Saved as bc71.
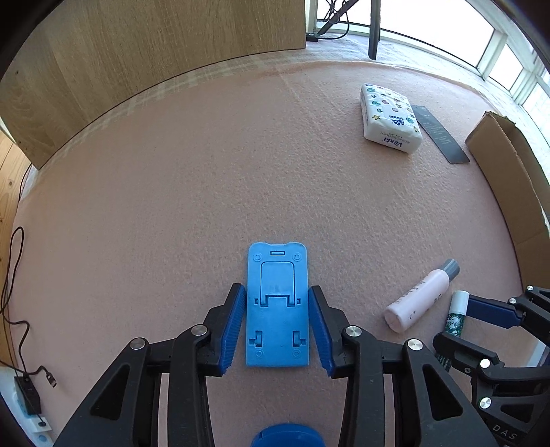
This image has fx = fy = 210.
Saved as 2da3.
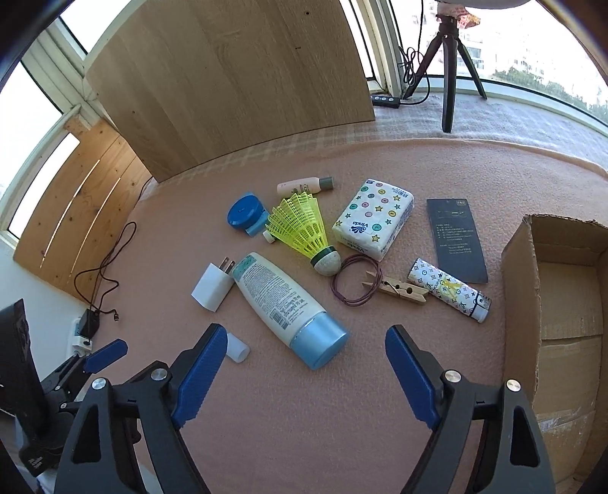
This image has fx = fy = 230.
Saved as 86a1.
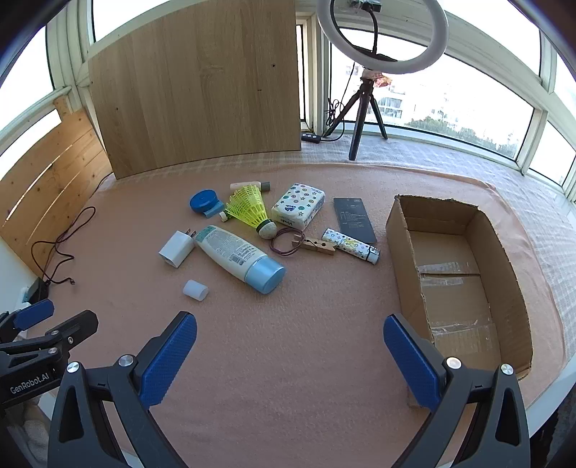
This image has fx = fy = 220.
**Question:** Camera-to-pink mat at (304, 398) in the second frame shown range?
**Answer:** 183 mm

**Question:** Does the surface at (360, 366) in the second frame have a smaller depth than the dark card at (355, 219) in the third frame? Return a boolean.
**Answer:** true

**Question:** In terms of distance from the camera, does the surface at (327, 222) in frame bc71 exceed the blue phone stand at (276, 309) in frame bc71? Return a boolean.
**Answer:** true

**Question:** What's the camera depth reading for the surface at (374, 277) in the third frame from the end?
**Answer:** 131 mm

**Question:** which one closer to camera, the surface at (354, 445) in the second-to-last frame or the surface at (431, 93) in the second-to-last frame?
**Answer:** the surface at (354, 445) in the second-to-last frame

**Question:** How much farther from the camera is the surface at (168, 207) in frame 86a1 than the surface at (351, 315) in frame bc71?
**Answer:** 257 mm

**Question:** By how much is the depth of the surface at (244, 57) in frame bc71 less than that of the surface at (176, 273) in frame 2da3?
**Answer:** 81 mm

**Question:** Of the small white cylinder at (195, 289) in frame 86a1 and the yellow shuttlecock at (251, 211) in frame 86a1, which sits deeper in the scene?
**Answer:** the yellow shuttlecock

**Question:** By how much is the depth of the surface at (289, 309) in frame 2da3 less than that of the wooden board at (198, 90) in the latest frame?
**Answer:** 168 mm

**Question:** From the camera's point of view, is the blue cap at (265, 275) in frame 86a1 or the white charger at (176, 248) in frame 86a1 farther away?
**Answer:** the white charger

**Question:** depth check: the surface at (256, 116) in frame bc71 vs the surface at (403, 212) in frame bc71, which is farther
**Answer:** the surface at (256, 116) in frame bc71

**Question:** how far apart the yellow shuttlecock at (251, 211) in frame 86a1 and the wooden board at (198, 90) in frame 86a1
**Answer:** 337 mm

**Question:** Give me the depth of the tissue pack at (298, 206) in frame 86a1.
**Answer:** 314 mm

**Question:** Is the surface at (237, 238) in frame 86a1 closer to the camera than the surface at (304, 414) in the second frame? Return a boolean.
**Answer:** false

